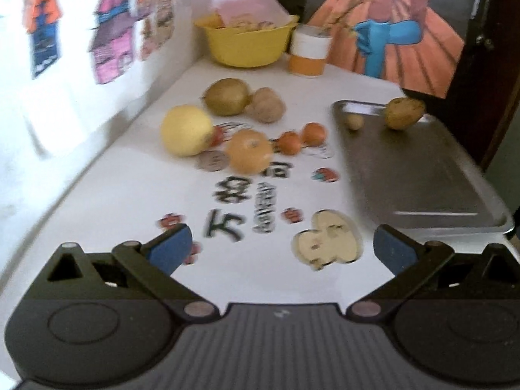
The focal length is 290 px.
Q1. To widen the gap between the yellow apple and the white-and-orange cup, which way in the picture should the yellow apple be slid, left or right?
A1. Left.

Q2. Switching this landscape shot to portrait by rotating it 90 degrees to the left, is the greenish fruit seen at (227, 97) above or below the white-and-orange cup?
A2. Below.

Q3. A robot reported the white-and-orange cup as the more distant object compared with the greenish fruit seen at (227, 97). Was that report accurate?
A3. Yes.

